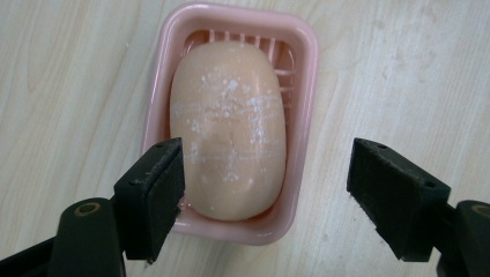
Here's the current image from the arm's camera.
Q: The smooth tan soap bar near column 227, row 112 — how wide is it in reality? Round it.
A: around 5 cm
